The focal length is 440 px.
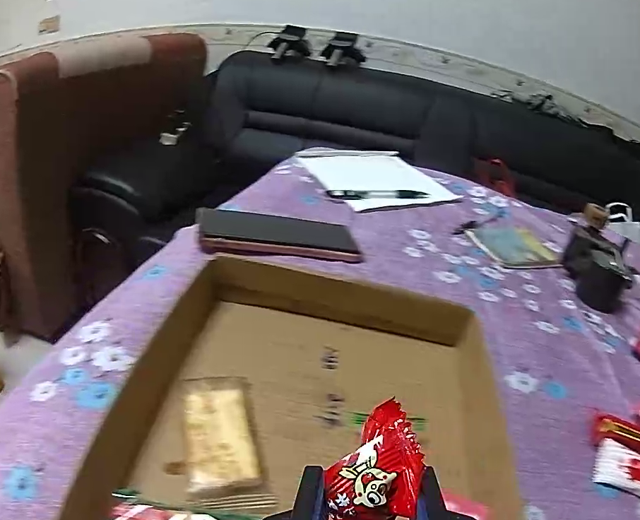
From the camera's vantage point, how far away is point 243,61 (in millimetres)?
1533

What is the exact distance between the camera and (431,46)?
1524 mm

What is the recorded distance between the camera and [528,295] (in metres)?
0.424

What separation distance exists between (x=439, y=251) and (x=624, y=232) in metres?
1.165

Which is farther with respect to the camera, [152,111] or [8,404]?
[152,111]

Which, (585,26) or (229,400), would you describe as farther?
(585,26)

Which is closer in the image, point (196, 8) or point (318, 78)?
point (318, 78)

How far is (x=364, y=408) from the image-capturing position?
258 mm

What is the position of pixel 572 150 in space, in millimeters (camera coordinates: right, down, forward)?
(882, -449, 1354)

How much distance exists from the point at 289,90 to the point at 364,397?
55.43 inches

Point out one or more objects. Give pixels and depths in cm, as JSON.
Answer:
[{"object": "small red candy packet", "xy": [373, 486], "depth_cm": 9.5}, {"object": "yellow bar", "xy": [221, 436], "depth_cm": 21.2}, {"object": "open cardboard box", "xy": [345, 302], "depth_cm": 32.4}]

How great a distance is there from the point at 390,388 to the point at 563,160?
4.708ft

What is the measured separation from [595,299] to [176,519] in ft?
1.540

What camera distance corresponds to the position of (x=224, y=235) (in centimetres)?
38.6

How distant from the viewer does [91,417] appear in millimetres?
218

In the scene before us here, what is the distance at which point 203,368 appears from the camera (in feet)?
0.890

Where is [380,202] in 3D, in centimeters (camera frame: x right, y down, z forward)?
(7.7, -7.7, 56.3)

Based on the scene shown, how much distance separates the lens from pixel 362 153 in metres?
0.699
